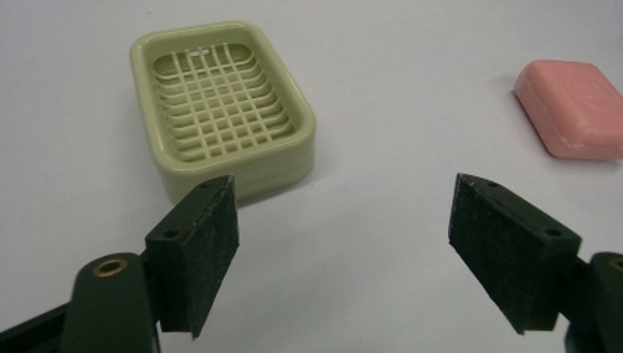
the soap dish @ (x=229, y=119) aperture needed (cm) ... 8.2
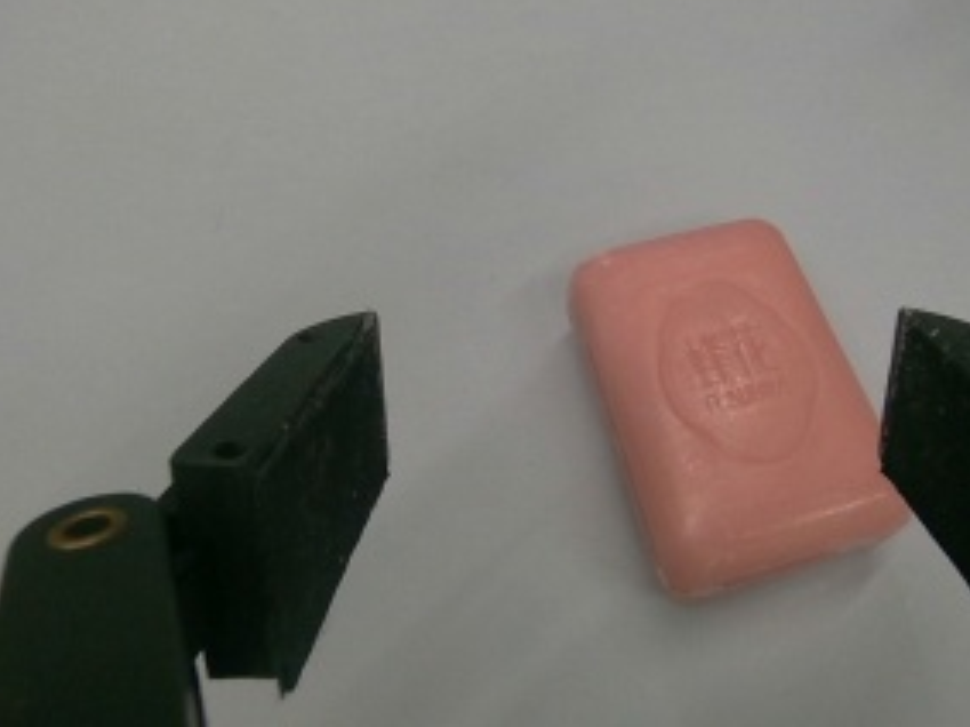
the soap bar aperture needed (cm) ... 5.1
